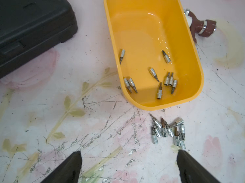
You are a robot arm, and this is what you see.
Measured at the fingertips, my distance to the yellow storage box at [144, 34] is 26.9 centimeters.
